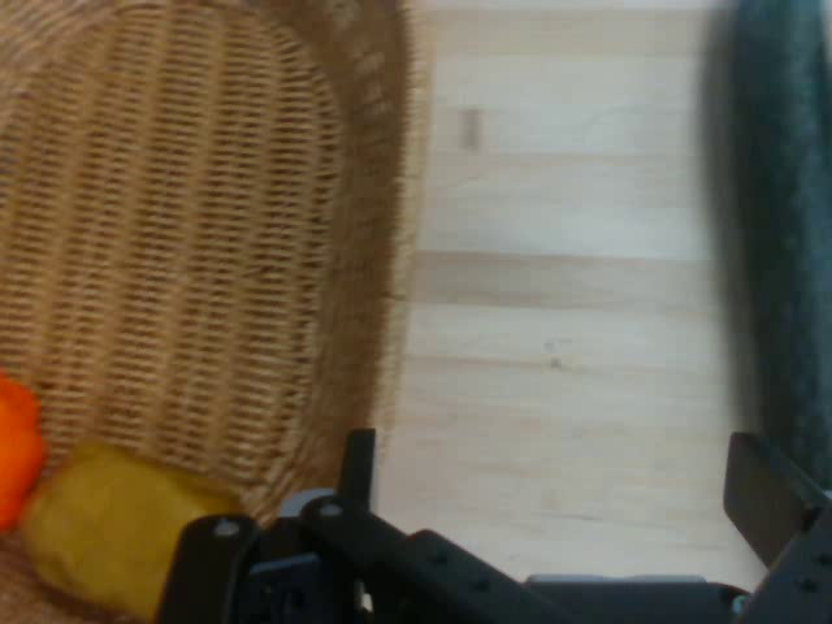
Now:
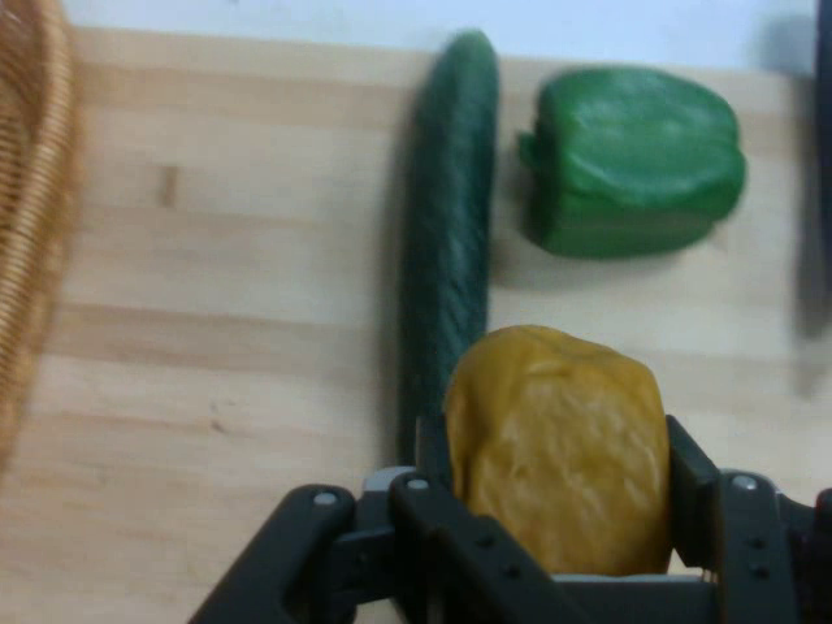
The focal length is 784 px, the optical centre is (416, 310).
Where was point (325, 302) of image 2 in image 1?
[650, 235]
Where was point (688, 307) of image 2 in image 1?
out of view
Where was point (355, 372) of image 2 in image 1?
[691, 304]
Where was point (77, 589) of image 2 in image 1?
[442, 524]
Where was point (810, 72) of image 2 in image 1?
out of view
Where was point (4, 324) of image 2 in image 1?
[405, 267]
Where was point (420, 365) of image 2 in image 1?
[790, 290]
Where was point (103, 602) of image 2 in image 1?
[469, 536]
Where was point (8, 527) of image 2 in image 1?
hidden
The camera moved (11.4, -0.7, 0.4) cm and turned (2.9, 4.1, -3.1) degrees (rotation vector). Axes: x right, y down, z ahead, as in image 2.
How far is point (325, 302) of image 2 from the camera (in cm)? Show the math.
In image 1: (650, 235)
Lens distortion: small
Without the rotation = (650, 235) rotated by (-2.9, -4.1, 3.1) degrees = (592, 287)
Parallax in x = 592 − 325 = 267 px
Pixels from centre = 592 − 416 = 176 px
Depth = (focal length × move right − pixels from centre × move ahead) ÷ parallax = (784 × 11.4 − 176 × 0.4) ÷ 267 = (8937.6 − 70.4) ÷ 267 = 8867.2 ÷ 267 = 33.2 cm
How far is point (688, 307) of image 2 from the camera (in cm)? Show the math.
In image 1: out of view, so can't triangulate
Depth by eye ≈ 33.2 cm
